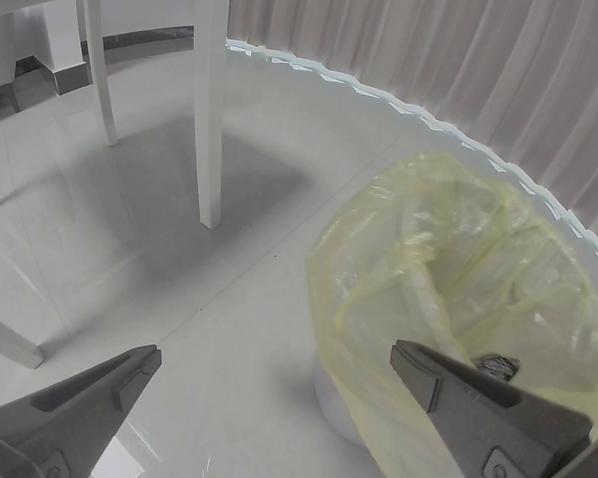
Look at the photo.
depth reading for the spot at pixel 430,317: 4.0in
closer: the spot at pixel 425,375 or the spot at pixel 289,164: the spot at pixel 425,375
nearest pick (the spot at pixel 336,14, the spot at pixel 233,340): the spot at pixel 233,340
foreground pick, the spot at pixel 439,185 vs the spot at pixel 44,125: the spot at pixel 439,185
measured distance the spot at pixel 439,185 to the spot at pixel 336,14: 56.9in
